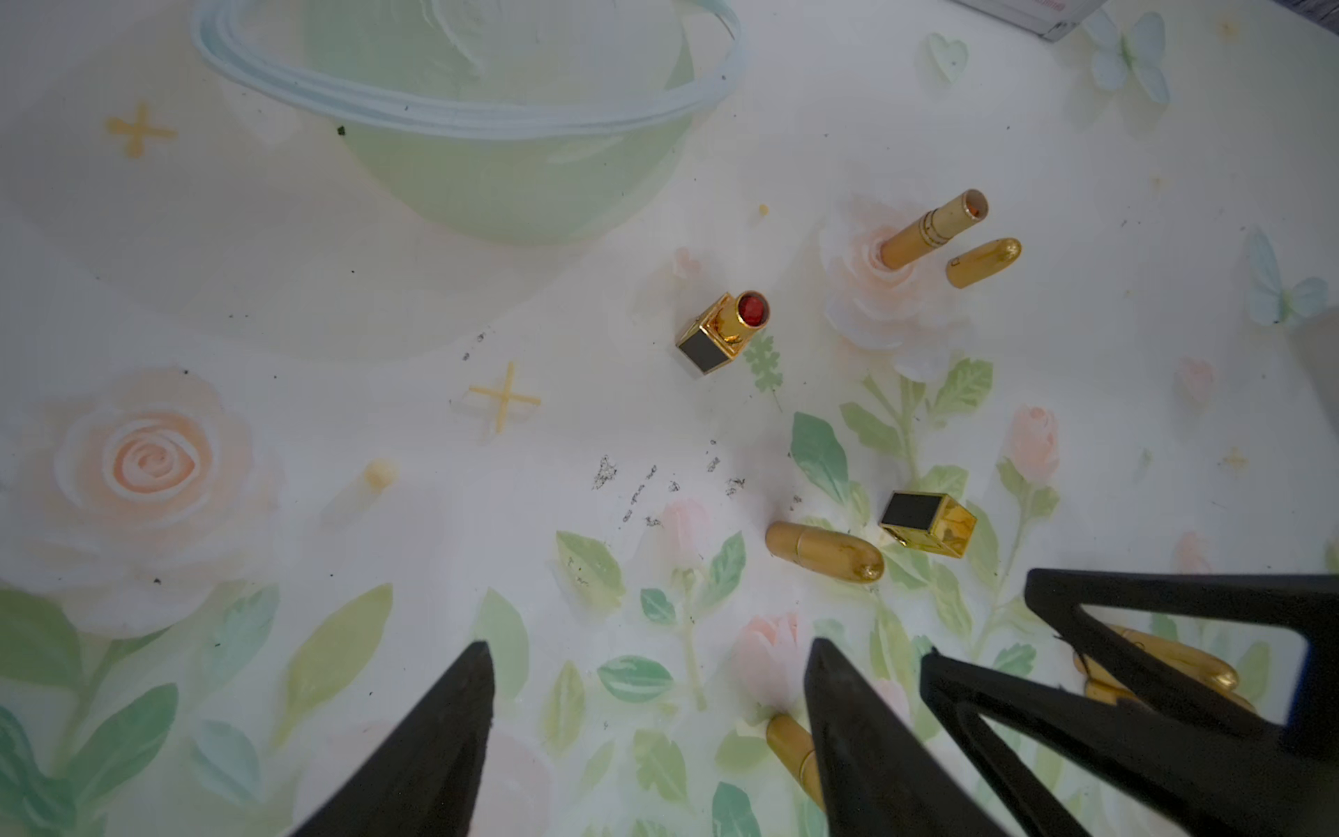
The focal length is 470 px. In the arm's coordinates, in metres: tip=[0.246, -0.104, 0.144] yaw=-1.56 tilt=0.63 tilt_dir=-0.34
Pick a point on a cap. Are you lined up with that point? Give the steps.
Cap: at (930, 523)
Where the gripper would land if lowered vertically: (587, 550)
Gap right in the picture ≈ 0.171 m
Gap up in the picture ≈ 0.010 m
Picture right, in the arm's axes = (cos(yaw), sin(yaw)) = (cos(-1.56), sin(-1.56)) = (0.011, -1.000)
Picture up, in the arm's axes = (-sin(yaw), cos(yaw)) = (1.000, 0.011)
Move = gap right × picture right + gap up × picture up = 0.171 × (0.011, -1.000) + 0.010 × (1.000, 0.011) = (0.012, -0.171) m
Target = tip + move = (0.246, -0.104) + (0.012, -0.171) = (0.258, -0.275) m
Distance to move = √(0.012² + (-0.171)²) = 0.171 m
Lined up (within 0.02 m)? 0.171 ≥ 0.02, so no
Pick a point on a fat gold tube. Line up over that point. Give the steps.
Fat gold tube: at (824, 549)
Where the gripper would land if lowered vertically: (587, 550)
Gap right in the picture ≈ 0.098 m
Gap up in the picture ≈ 0.004 m
Picture right, in the arm's axes = (cos(yaw), sin(yaw)) = (cos(-1.56), sin(-1.56)) = (0.011, -1.000)
Picture up, in the arm's axes = (-sin(yaw), cos(yaw)) = (1.000, 0.011)
Move = gap right × picture right + gap up × picture up = 0.098 × (0.011, -1.000) + 0.004 × (1.000, 0.011) = (0.005, -0.098) m
Target = tip + move = (0.246, -0.104) + (0.005, -0.098) = (0.251, -0.202) m
Distance to move = √(0.005² + (-0.098)²) = 0.098 m
Lined up before the move (within 0.02 m)? 0.098 ≥ 0.02, so no
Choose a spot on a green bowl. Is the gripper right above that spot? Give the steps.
Green bowl: at (508, 146)
Where the gripper would land if lowered vertically: (587, 550)
Gap right in the picture ≈ -0.042 m
Gap up in the picture ≈ 0.193 m
Picture right, in the arm's axes = (cos(yaw), sin(yaw)) = (cos(-1.56), sin(-1.56)) = (0.011, -1.000)
Picture up, in the arm's axes = (-sin(yaw), cos(yaw)) = (1.000, 0.011)
Move = gap right × picture right + gap up × picture up = -0.042 × (0.011, -1.000) + 0.193 × (1.000, 0.011) = (0.193, 0.044) m
Target = tip + move = (0.246, -0.104) + (0.193, 0.044) = (0.439, -0.060) m
Distance to move = √(0.193² + 0.044²) = 0.198 m
Lined up (within 0.02 m)? 0.198 ≥ 0.02, so no
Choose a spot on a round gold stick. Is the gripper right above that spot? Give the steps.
Round gold stick: at (930, 228)
Where the gripper would land if lowered vertically: (587, 550)
Gap right in the picture ≈ 0.184 m
Gap up in the picture ≈ 0.159 m
Picture right, in the arm's axes = (cos(yaw), sin(yaw)) = (cos(-1.56), sin(-1.56)) = (0.011, -1.000)
Picture up, in the arm's axes = (-sin(yaw), cos(yaw)) = (1.000, 0.011)
Move = gap right × picture right + gap up × picture up = 0.184 × (0.011, -1.000) + 0.159 × (1.000, 0.011) = (0.161, -0.182) m
Target = tip + move = (0.246, -0.104) + (0.161, -0.182) = (0.407, -0.286) m
Distance to move = √(0.161² + (-0.182)²) = 0.243 m
Lined up (within 0.02 m)? 0.243 ≥ 0.02, so no
